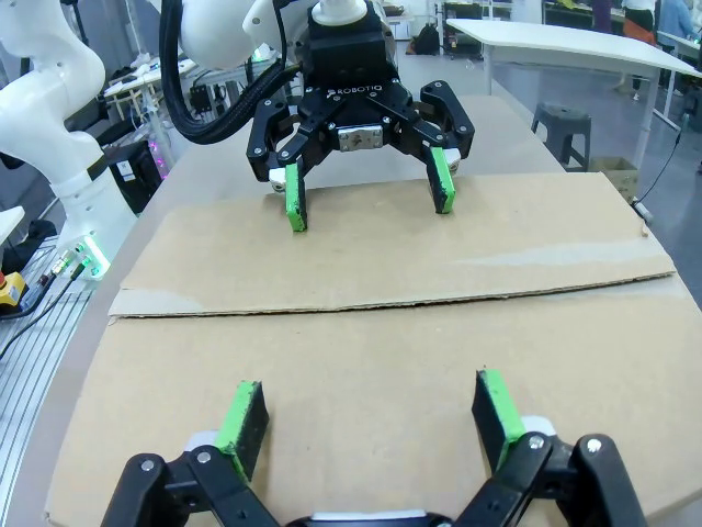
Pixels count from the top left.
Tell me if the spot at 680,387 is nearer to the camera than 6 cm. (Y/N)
N
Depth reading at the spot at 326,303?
20.7 cm
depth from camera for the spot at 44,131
41.5 cm
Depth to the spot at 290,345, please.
19.3 cm
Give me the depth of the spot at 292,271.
22.7 cm
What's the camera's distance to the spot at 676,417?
11.9 cm
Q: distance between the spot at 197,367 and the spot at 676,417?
21.6 cm
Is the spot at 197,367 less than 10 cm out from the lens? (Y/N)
N
